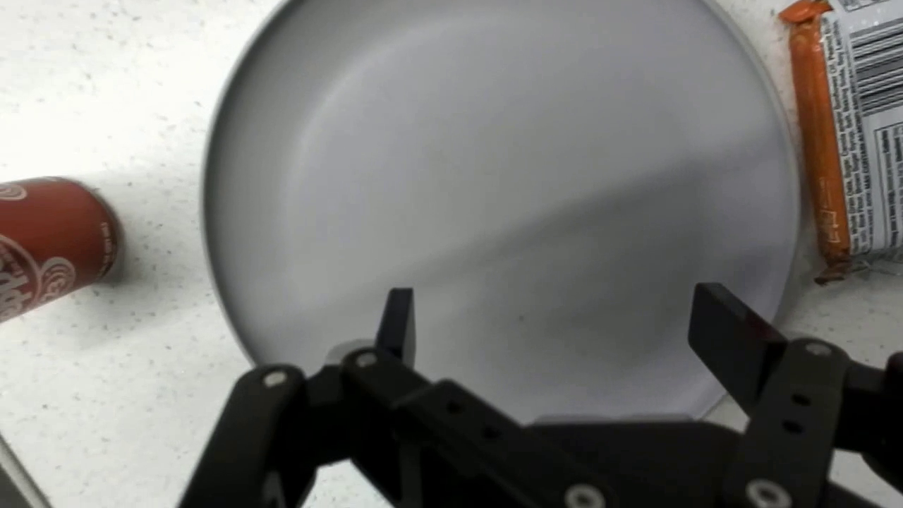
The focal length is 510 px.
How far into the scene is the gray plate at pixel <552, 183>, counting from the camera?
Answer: About 9.3 inches
